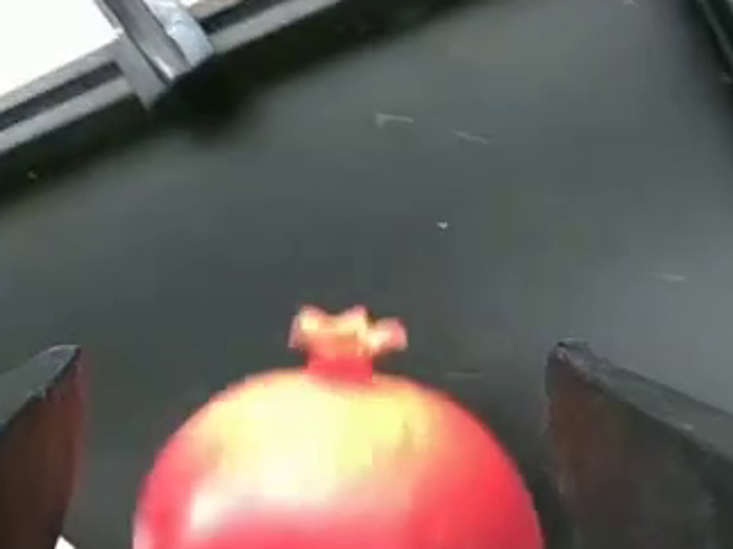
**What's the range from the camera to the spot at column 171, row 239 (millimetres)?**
208 millimetres

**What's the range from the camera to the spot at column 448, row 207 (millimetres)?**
194 millimetres

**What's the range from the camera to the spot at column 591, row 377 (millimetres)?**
97 millimetres

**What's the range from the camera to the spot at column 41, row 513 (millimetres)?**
85 millimetres

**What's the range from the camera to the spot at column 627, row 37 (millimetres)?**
192 millimetres

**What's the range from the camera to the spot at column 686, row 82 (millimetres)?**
188 millimetres

